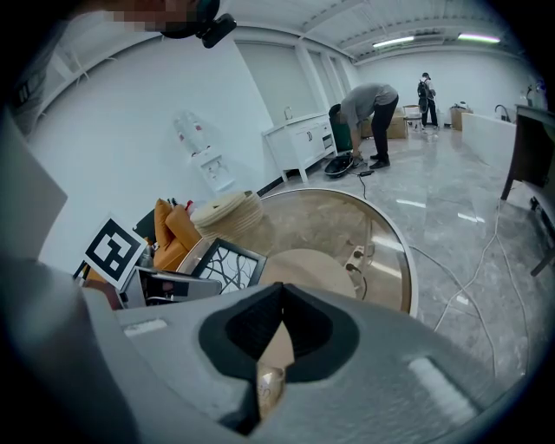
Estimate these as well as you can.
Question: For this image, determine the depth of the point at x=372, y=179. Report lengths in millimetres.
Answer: 1184 millimetres

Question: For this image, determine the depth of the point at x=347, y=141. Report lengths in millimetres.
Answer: 2207 millimetres

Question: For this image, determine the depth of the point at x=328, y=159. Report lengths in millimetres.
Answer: 2170 millimetres

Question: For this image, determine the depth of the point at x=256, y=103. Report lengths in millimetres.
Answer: 1503 millimetres

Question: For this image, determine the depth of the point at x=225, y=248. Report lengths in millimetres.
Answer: 238 millimetres

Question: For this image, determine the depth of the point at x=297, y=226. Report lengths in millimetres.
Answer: 517 millimetres

